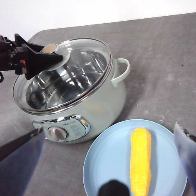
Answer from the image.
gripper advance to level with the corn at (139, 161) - 6.3 inches
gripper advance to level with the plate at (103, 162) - 8.0 inches
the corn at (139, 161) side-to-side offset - 2.1 inches to the right
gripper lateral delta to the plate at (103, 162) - 0.6 inches to the left
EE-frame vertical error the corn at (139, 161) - 6.4 inches down
